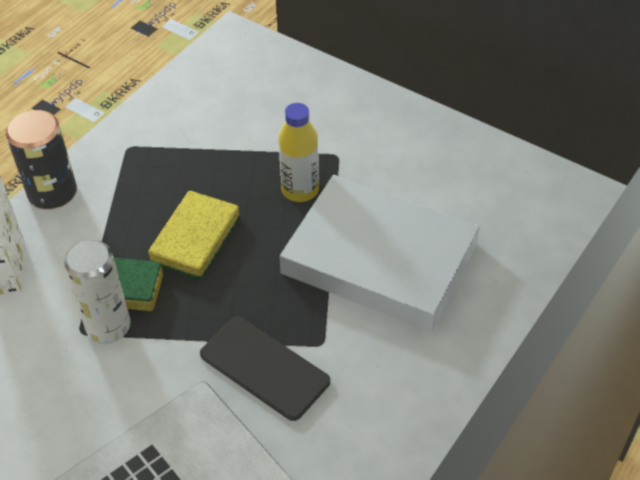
At what distance from the camera does the phone at 265,368 appear?
Options: 6.78 meters | 3.79 meters | 2.12 meters | 1.19 meters
=> 1.19 meters
At what distance from the camera does the sponge at 194,234 appear?
Options: 1.30 meters | 2.09 meters
=> 1.30 meters
At what distance from the camera does the spot at pixel 10,181 appear?
Options: 1.45 meters | 2.55 meters | 4.49 meters
=> 2.55 meters
At what distance from the camera does the can at 41,159 appear?
Options: 4.56 meters | 8.61 meters | 2.42 meters | 1.28 meters
=> 1.28 meters
At what distance from the camera does the spot at pixel 465,421 appear?
Options: 0.71 meters | 0.43 meters | 1.15 meters
=> 1.15 meters
